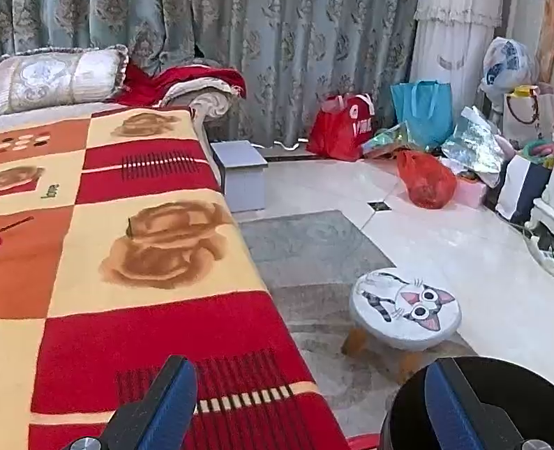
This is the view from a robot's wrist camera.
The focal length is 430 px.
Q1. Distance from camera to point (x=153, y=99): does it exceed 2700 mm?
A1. No

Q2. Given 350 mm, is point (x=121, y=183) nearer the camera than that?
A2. No

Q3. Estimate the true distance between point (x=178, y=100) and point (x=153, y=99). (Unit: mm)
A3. About 205 mm, straight-line.

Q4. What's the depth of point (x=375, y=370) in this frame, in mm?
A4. I'd say 973 mm.

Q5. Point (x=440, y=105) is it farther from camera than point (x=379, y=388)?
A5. Yes

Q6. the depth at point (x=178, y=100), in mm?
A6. Somewhere near 1343 mm.

